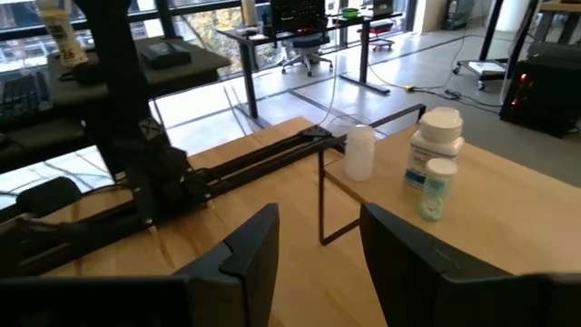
To center on the white bottle, the arm must translate right.
The approach depth from the fingertips to the white bottle is about 22.6 cm.
